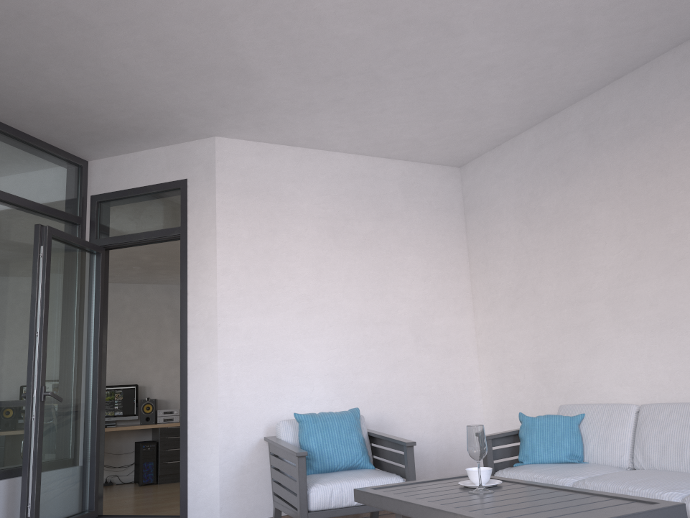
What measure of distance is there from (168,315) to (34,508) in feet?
17.5

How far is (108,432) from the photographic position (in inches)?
338

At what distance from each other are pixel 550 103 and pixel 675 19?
112 cm

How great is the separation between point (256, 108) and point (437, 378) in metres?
2.62

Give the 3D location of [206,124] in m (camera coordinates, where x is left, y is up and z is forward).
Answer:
(1.02, 0.99, 4.68)

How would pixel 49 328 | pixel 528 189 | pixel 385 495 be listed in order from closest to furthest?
1. pixel 385 495
2. pixel 49 328
3. pixel 528 189

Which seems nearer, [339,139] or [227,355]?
[227,355]

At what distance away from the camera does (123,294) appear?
29.6 ft

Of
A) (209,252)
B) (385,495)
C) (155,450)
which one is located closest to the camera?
(385,495)

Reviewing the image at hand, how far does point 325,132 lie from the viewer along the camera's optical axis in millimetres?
4928

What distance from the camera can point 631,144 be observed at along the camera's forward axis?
418 cm

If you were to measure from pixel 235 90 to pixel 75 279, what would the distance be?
1.85 metres

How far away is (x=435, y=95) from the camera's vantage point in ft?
14.4

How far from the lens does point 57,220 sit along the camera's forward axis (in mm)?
4900

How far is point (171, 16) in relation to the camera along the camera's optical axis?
3.33 m

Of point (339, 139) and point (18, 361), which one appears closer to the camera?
point (18, 361)

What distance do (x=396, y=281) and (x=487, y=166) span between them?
4.25 ft

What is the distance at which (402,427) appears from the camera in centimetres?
508

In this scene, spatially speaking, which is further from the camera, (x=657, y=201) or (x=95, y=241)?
(x=95, y=241)

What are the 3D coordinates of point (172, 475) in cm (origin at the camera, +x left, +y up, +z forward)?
(223, -281, 830)

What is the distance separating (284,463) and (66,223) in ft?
8.36

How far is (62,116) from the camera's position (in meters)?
4.42

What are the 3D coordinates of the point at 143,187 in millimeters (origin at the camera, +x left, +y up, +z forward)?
(1585, 566, 5035)
